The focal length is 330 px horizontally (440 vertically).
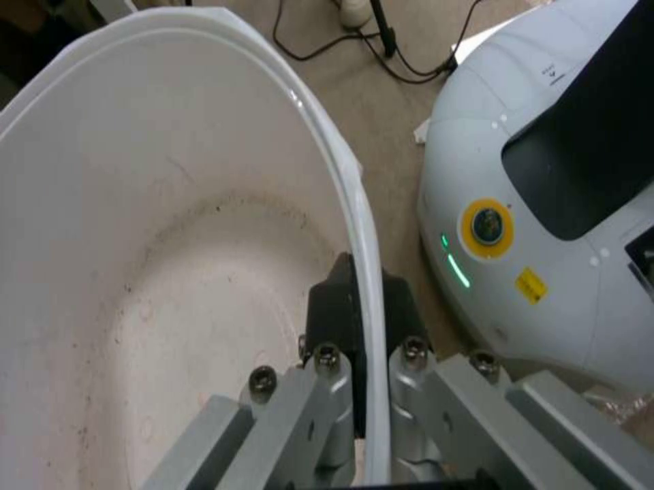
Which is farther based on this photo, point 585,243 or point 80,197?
point 585,243

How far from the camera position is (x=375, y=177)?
93.4cm

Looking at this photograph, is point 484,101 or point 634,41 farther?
point 484,101

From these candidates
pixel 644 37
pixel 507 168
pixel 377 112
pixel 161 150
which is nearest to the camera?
pixel 161 150

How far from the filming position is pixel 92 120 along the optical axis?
19.3cm

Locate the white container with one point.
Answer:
(171, 237)

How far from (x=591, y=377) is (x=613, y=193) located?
21.7 centimetres

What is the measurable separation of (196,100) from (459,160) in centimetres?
53.7

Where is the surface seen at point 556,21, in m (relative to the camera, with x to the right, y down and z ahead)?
(0.454, -0.329, 0.642)

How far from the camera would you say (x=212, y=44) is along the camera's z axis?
0.529ft

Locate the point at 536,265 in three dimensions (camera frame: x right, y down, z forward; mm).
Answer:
(338, 23, 525)

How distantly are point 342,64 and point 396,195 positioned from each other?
1.357 feet

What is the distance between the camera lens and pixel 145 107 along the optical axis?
194 mm

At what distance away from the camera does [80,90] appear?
0.604 feet

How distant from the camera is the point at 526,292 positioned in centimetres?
52.4

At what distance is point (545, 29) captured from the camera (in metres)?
0.642

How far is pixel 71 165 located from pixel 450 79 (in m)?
0.690

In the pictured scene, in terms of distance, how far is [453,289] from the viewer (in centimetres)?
65.0
